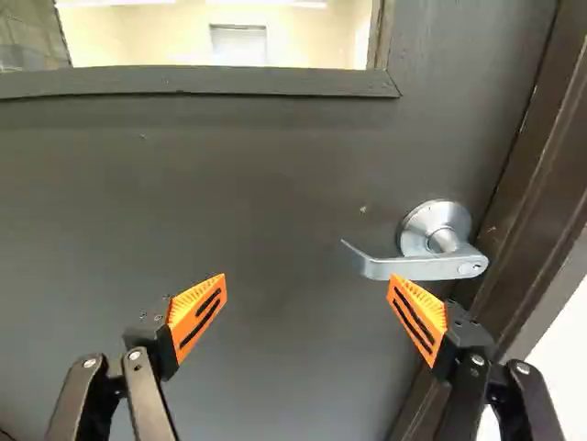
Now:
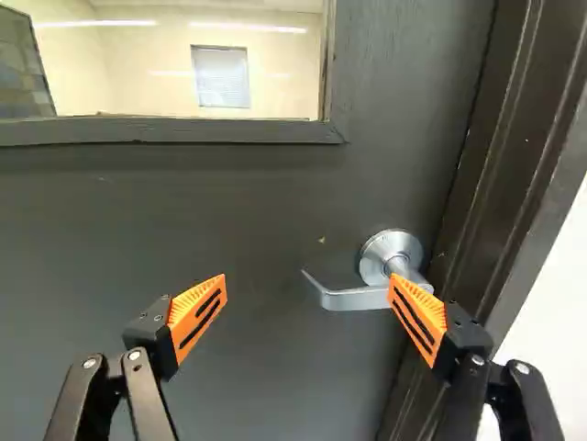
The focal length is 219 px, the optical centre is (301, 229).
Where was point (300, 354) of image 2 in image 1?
[329, 329]
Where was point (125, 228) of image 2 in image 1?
[161, 189]
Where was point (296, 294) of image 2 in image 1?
[331, 267]
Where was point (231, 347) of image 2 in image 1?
[261, 318]
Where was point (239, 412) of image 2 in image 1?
[265, 383]
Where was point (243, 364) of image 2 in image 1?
[272, 336]
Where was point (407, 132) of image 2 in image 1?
[469, 87]
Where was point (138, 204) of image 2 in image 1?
[175, 163]
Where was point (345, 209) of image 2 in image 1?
[391, 174]
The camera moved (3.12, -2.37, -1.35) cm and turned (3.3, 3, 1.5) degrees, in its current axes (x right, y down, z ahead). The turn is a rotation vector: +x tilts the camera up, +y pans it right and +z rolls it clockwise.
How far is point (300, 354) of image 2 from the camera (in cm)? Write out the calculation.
Same point in image 1: (329, 329)
Lens distortion: small
Corrected for the turn = (329, 329) rotated by (-3.3, -3, -1.5) degrees = (321, 343)
Shift in x = 321 - 300 = 21 px
Pixels from centre = 321 - 301 = 20 px
Depth = (focal length * move right - pixels from centre * move ahead) / shift = (219 * 3.12 - 20 * (-1.35)) / 21 = (683.28 - (-27)) / 21 = 710.28 / 21 = 33.8 cm
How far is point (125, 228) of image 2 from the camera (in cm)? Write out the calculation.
Same point in image 1: (161, 189)
Lens distortion: small
Corrected for the turn = (161, 189) rotated by (-3.3, -3, -1.5) degrees = (145, 205)
Shift in y = 205 - 228 = -23 px
Pixels from centre = 205 - 229 = -24 px
Depth = (focal length * move down - pixels from centre * move ahead) / shift = (219 * (-2.37) - (-24) * (-1.35)) / (-23) = (-519.03 - 32.4) / (-23) = -551.43 / (-23) = 24.0 cm
